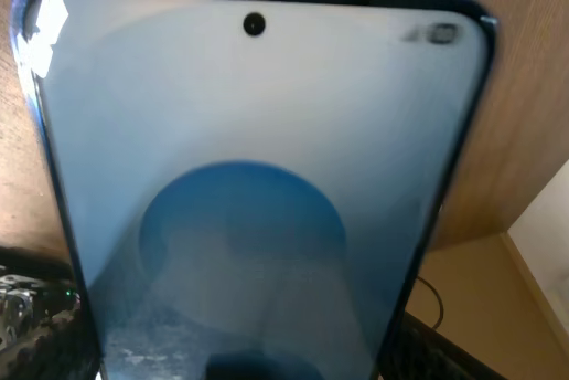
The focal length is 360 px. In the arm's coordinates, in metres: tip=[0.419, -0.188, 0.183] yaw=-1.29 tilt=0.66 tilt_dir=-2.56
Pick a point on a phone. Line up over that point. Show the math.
Phone: pixel (254, 122)
Where the gripper would land: (243, 326)
Error right in the picture: about 0.007 m
Error up in the picture: about 0.051 m
Picture right, in the arm's axes = (cos(yaw), sin(yaw)) = (cos(-1.29), sin(-1.29)) = (0.277, -0.961)
Picture up, in the arm's axes = (-sin(yaw), cos(yaw)) = (0.961, 0.277)
Move = error right * picture right + error up * picture up = 0.007 * (0.277, -0.961) + 0.051 * (0.961, 0.277) = (0.051, 0.007) m
Target = tip + move = (0.419, -0.188) + (0.051, 0.007) = (0.470, -0.181) m
Length of the move = sqrt(0.051^2 + 0.007^2) = 0.051 m
Lined up before moving (within 0.02 m)? 0.051 >= 0.02, so no
